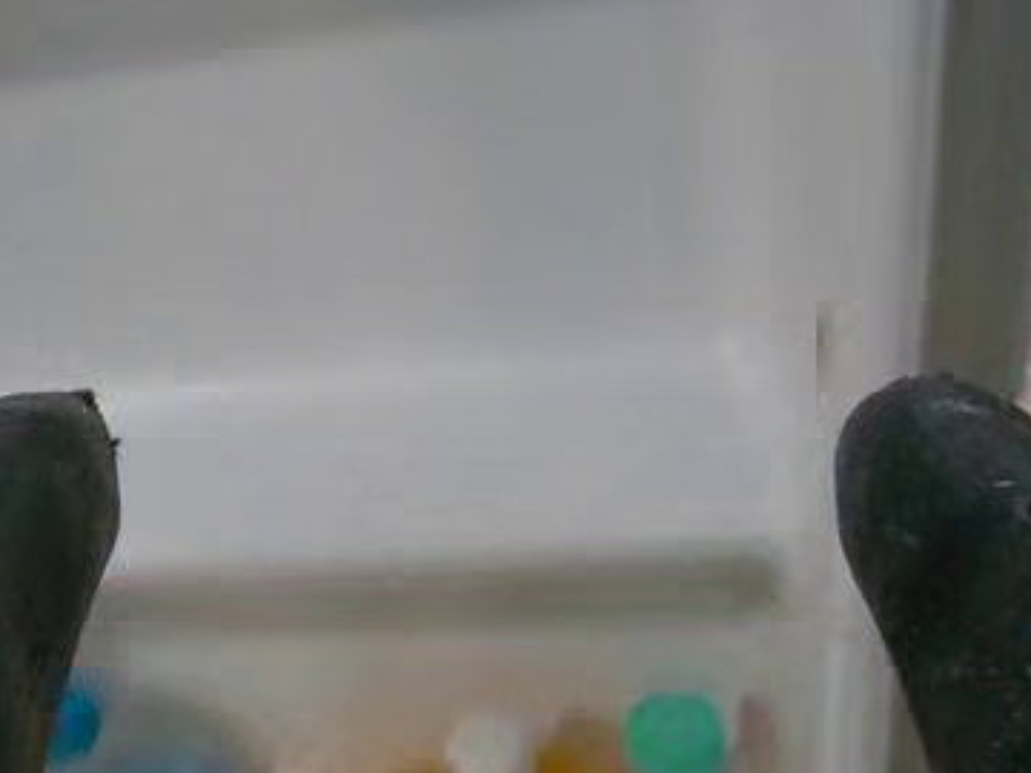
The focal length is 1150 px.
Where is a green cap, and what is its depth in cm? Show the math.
Position in the image: (674, 734)
Edges: (625, 742), (725, 742)
Span in the image = 725 − 625 = 100 px
Actual span ≈ 3.1 cm
Depth = focal length × actual span ÷ span in the image = 1150 × 3.1 ÷ 100 = 35.6 cm
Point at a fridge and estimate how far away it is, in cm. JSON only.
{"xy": [482, 113], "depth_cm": 29.5}
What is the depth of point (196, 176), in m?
0.324
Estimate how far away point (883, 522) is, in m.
0.095
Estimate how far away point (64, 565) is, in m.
0.088
